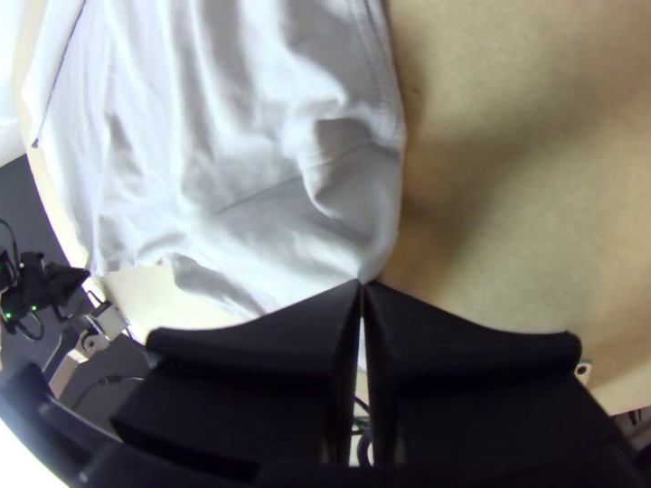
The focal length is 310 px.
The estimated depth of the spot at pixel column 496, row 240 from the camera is 13.3 cm.
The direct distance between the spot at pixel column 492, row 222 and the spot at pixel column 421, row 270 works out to 4.7 cm.
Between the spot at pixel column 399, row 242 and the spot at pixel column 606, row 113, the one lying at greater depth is the spot at pixel column 399, row 242.
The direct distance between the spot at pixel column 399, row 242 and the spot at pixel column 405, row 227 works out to 1.0 cm.
